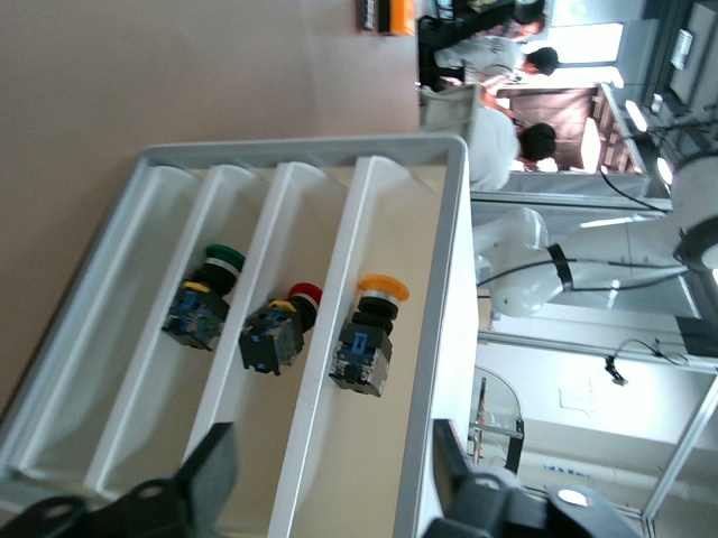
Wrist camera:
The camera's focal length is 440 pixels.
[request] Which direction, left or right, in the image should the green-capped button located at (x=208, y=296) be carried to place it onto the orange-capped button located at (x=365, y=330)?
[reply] right
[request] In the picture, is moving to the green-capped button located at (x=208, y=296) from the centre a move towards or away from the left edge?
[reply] towards
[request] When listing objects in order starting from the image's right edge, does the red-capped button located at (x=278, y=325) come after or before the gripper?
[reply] after
